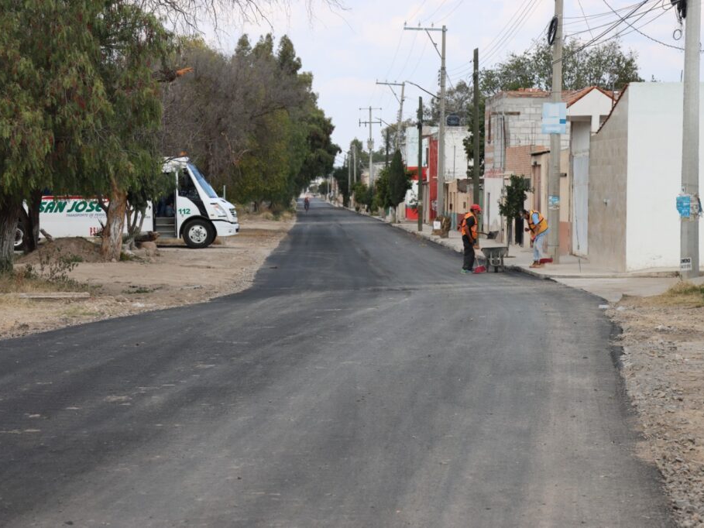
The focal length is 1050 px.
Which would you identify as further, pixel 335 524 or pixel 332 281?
pixel 332 281

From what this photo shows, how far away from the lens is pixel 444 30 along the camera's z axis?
5423 cm

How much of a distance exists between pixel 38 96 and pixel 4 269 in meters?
3.93

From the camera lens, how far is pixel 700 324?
14819mm

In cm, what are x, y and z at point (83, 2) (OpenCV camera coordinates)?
(-450, -438, 1763)

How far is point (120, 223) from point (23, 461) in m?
23.6

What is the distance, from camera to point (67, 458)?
6882 mm

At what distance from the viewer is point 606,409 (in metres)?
8.79

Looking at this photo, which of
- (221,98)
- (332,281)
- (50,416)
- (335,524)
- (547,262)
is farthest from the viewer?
(221,98)

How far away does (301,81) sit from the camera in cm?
7828

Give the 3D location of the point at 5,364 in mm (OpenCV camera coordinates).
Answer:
(-3538, 1025, 10741)

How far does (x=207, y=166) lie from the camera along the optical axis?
46881mm

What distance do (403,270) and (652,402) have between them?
19188mm

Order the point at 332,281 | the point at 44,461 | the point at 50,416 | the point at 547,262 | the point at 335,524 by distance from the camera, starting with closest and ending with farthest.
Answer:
the point at 335,524 < the point at 44,461 < the point at 50,416 < the point at 332,281 < the point at 547,262

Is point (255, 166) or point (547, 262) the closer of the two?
point (547, 262)

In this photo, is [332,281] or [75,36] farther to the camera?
[332,281]

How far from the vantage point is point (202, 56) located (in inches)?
1823

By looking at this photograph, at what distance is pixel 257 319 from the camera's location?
1528 centimetres

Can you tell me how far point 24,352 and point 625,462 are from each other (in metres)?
7.10

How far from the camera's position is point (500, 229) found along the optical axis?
45.3m

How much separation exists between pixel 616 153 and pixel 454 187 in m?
36.9

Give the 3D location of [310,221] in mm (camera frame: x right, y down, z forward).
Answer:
(-3023, -3108, 77600)

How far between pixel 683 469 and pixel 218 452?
3064mm
